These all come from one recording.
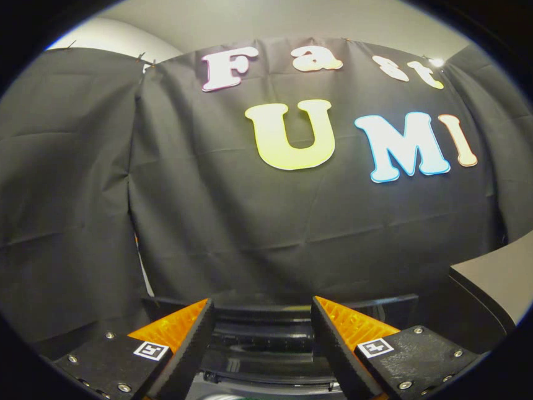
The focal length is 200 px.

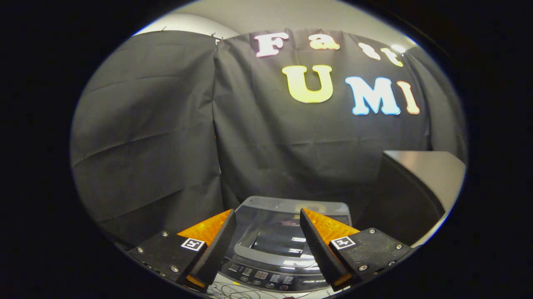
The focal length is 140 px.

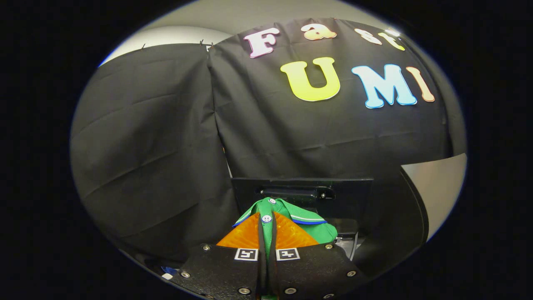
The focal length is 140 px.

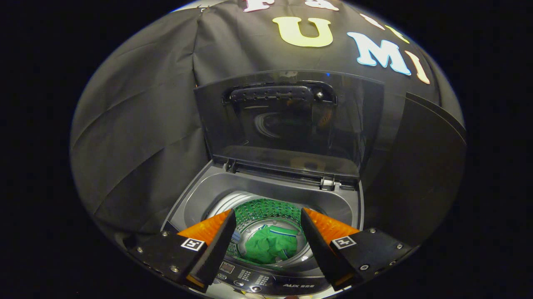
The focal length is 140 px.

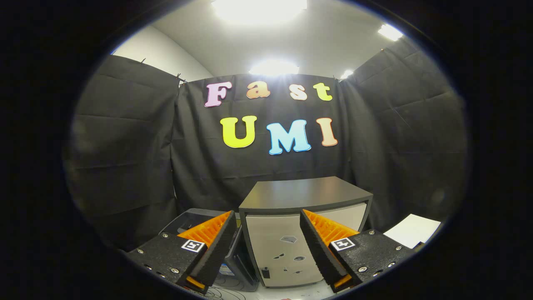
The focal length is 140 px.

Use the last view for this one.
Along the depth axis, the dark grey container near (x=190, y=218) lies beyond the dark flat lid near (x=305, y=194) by 16 cm.
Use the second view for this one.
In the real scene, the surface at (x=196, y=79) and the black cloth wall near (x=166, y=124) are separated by 39 cm, point to point.
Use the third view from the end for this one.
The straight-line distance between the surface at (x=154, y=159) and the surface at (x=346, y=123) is 101 cm.
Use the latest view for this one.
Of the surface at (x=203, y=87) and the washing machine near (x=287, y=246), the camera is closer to the washing machine near (x=287, y=246).
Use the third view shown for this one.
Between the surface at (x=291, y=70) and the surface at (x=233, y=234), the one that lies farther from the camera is the surface at (x=291, y=70).
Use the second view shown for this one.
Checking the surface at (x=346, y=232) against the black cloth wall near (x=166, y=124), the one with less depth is the surface at (x=346, y=232).
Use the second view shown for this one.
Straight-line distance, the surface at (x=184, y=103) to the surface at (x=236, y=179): 62 cm.
